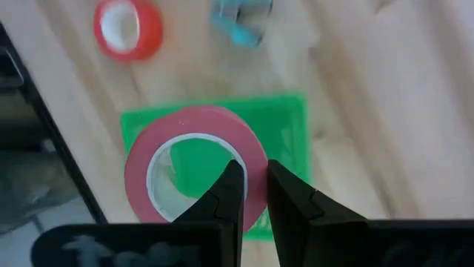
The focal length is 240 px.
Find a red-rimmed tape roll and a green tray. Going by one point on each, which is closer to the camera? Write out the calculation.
Red-rimmed tape roll: pixel (127, 18), depth ≈ 23.0 cm
Green tray: pixel (274, 114), depth ≈ 17.1 cm
Depths: 17.1 < 23.0
Closer to the camera: green tray
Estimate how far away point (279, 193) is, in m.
0.085
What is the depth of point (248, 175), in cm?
9.8
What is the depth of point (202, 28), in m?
0.222
